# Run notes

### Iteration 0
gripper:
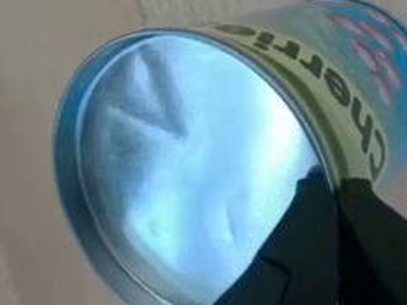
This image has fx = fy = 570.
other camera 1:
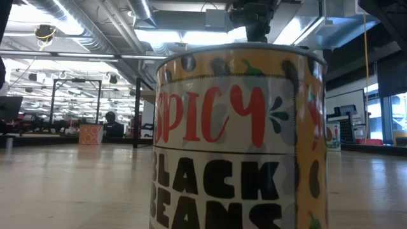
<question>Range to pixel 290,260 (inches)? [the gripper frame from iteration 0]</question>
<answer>~2.8 inches</answer>

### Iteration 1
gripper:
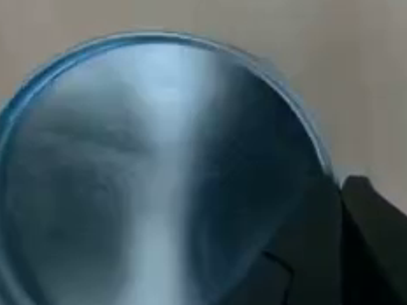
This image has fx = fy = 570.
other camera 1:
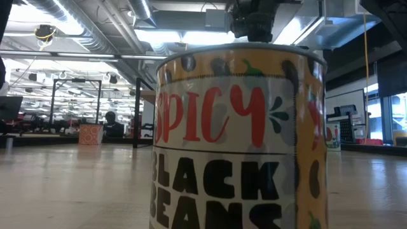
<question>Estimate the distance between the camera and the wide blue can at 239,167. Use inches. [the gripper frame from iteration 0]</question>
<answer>~5.1 inches</answer>
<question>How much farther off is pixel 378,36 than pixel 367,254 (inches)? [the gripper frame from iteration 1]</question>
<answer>~9.7 inches</answer>
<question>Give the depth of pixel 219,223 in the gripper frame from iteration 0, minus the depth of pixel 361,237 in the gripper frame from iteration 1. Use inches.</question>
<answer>2.3 inches</answer>
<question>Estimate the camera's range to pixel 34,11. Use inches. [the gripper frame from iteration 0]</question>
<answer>~15.7 inches</answer>
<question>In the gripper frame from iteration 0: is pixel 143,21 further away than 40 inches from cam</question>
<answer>nope</answer>
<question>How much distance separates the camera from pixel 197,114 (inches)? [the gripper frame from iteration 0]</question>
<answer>~5.1 inches</answer>
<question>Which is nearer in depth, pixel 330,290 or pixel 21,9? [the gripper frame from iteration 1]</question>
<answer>pixel 330,290</answer>
